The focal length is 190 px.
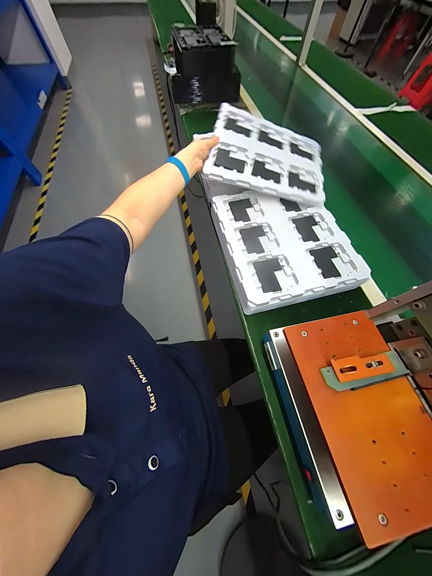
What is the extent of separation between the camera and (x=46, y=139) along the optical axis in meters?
1.605

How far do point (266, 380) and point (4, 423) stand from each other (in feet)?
1.116

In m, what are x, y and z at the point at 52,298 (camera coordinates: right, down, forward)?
(-0.161, 0.010, 0.186)

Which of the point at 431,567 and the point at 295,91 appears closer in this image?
the point at 431,567

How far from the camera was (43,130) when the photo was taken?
1.638 meters

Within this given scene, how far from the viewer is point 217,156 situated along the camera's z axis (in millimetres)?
486

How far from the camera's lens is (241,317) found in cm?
41.2

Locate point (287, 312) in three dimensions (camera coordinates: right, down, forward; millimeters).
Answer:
(158, 54, 418)

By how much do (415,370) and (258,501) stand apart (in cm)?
92.7

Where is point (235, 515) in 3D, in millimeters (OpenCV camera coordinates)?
(81, 962, 800)

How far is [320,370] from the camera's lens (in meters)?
0.260

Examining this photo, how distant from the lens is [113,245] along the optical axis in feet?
0.872

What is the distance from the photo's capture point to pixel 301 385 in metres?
0.280

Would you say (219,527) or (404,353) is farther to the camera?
(219,527)

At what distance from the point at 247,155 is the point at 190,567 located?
4.768 ft

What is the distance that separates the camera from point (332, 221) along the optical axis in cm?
46.5

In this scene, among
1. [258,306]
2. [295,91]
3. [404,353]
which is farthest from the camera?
[295,91]

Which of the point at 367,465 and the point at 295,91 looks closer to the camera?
the point at 367,465

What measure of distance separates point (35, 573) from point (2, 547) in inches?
1.15

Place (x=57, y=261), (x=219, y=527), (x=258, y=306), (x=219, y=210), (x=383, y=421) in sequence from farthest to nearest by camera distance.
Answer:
(x=219, y=527) > (x=219, y=210) > (x=258, y=306) > (x=383, y=421) > (x=57, y=261)

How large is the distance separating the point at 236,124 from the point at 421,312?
0.629m

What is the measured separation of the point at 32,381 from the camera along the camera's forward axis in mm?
154

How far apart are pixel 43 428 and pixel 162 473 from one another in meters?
0.142
